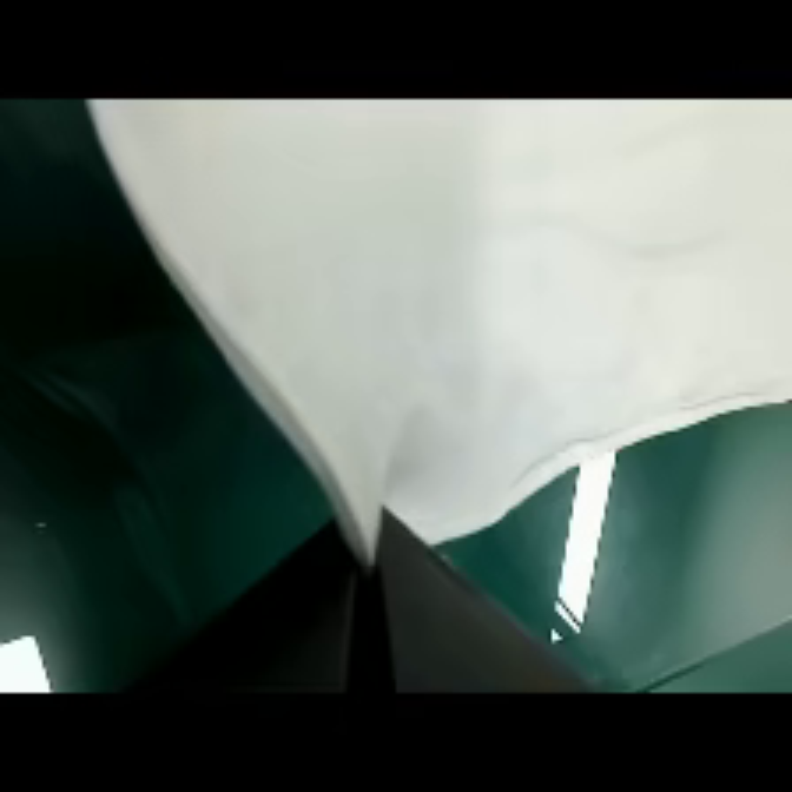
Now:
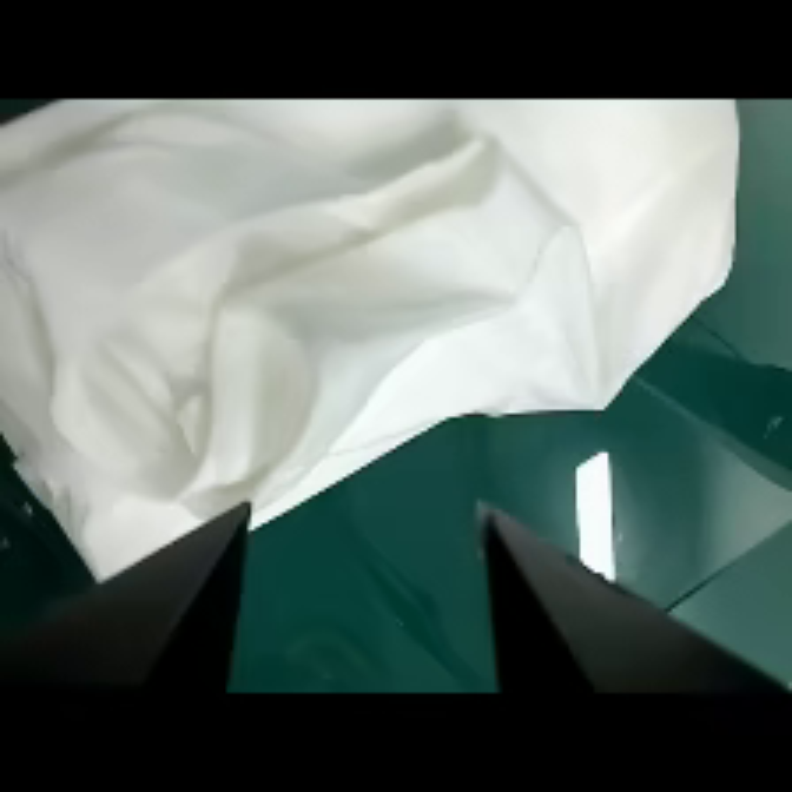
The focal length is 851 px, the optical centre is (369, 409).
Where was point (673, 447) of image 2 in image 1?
out of view
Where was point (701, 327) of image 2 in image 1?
out of view
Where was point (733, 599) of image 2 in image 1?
out of view
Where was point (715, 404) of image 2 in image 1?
out of view
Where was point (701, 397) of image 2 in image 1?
out of view
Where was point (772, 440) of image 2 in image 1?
out of view
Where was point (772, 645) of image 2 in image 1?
out of view
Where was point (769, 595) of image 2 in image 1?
out of view
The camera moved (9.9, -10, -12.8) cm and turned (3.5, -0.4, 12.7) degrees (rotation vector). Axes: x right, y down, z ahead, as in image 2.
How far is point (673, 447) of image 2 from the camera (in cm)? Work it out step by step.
Same point in image 1: out of view, so can't triangulate
Depth by eye ≈ 50.7 cm
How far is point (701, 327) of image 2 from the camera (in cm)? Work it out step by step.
Same point in image 1: out of view, so can't triangulate
Depth by eye ≈ 49.2 cm
